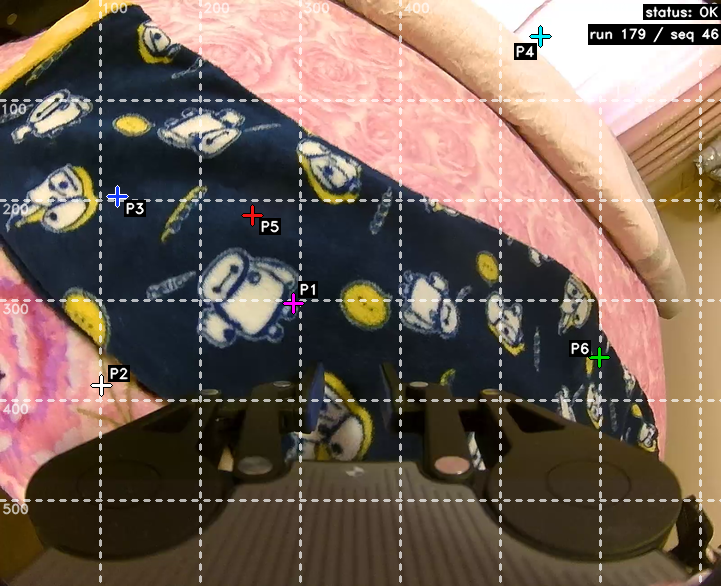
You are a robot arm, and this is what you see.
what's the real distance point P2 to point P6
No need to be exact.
The distance from point P2 to point P6 is 0.47 m.
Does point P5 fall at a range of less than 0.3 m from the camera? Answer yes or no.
Yes.
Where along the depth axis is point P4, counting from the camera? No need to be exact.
The range from the camera to point P4 is 1.10 m.
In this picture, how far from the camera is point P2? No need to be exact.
The estimated depth of point P2 from the camera is 0.13 m.
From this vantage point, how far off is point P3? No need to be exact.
The depth of point P3 is 0.15 m.
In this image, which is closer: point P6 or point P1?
When point P6 and point P1 are compared by distance to the camera, the closer is point P1.
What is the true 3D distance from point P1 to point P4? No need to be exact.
The segment joining point P1 and point P4 has a length of 1.80 m.
